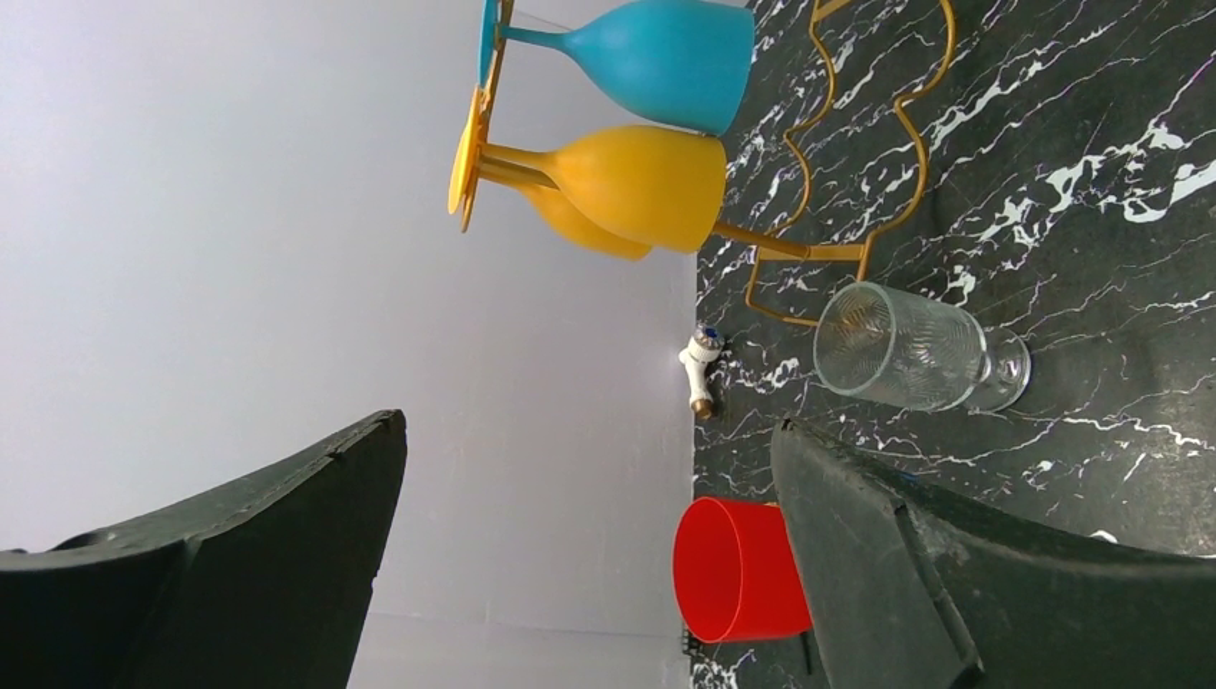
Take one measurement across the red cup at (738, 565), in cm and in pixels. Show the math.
Real span ≈ 7.7 cm
Opposite edges: (732, 501), (746, 641)
Span in the image = √((746 - 732)² + (641 - 501)²) = 141 px
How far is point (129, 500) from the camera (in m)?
0.545
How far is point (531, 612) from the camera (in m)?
0.637
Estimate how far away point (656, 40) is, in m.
0.382
